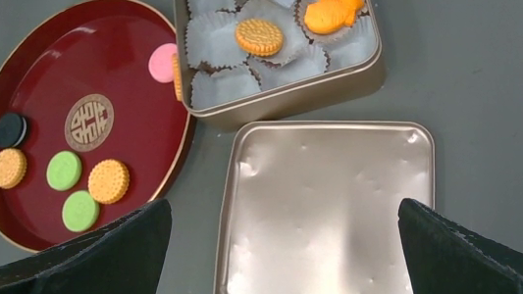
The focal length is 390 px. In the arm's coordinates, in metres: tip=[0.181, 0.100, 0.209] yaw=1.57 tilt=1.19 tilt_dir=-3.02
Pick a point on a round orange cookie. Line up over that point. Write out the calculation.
Round orange cookie: at (109, 179)
Spot straight below the gripper: (354, 244)
Gap right in the image ≈ -0.255 m
Gap up in the image ≈ 0.070 m
Image right, in the arm's axes = (cos(yaw), sin(yaw)) = (cos(1.57), sin(1.57)) = (0.001, 1.000)
Image up, in the arm's axes = (-sin(yaw), cos(yaw)) = (-1.000, 0.001)
Move = gap right × image right + gap up × image up = -0.255 × (0.001, 1.000) + 0.070 × (-1.000, 0.001) = (-0.070, -0.255) m
Target = tip + move = (0.181, 0.100) + (-0.070, -0.255) = (0.111, -0.155) m
Length of the move = √((-0.070)² + (-0.255)²) = 0.264 m
Lined up before the move (within 0.02 m)? 0.264 ≥ 0.02, so no
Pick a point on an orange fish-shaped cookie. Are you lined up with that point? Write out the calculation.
Orange fish-shaped cookie: at (327, 15)
Spot straight below the gripper: (354, 244)
Gap right in the image ≈ -0.013 m
Gap up in the image ≈ 0.214 m
Image right, in the arm's axes = (cos(yaw), sin(yaw)) = (cos(1.57), sin(1.57)) = (0.001, 1.000)
Image up, in the arm's axes = (-sin(yaw), cos(yaw)) = (-1.000, 0.001)
Move = gap right × image right + gap up × image up = -0.013 × (0.001, 1.000) + 0.214 × (-1.000, 0.001) = (-0.214, -0.013) m
Target = tip + move = (0.181, 0.100) + (-0.214, -0.013) = (-0.033, 0.087) m
Length of the move = √((-0.214)² + (-0.013)²) = 0.214 m
Lined up (within 0.02 m)? 0.214 ≥ 0.02, so no
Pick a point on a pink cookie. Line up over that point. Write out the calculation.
Pink cookie: at (161, 67)
Spot straight below the gripper: (354, 244)
Gap right in the image ≈ -0.205 m
Gap up in the image ≈ 0.196 m
Image right, in the arm's axes = (cos(yaw), sin(yaw)) = (cos(1.57), sin(1.57)) = (0.001, 1.000)
Image up, in the arm's axes = (-sin(yaw), cos(yaw)) = (-1.000, 0.001)
Move = gap right × image right + gap up × image up = -0.205 × (0.001, 1.000) + 0.196 × (-1.000, 0.001) = (-0.196, -0.205) m
Target = tip + move = (0.181, 0.100) + (-0.196, -0.205) = (-0.015, -0.105) m
Length of the move = √((-0.196)² + (-0.205)²) = 0.284 m
Lined up before the move (within 0.02 m)? 0.284 ≥ 0.02, so no
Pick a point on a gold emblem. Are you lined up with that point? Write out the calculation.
Gold emblem: at (91, 116)
Spot straight below the gripper: (354, 244)
Gap right in the image ≈ -0.301 m
Gap up in the image ≈ 0.152 m
Image right, in the arm's axes = (cos(yaw), sin(yaw)) = (cos(1.57), sin(1.57)) = (0.001, 1.000)
Image up, in the arm's axes = (-sin(yaw), cos(yaw)) = (-1.000, 0.001)
Move = gap right × image right + gap up × image up = -0.301 × (0.001, 1.000) + 0.152 × (-1.000, 0.001) = (-0.152, -0.301) m
Target = tip + move = (0.181, 0.100) + (-0.152, -0.301) = (0.029, -0.201) m
Length of the move = √((-0.152)² + (-0.301)²) = 0.337 m
Lined up (within 0.02 m)? 0.337 ≥ 0.02, so no
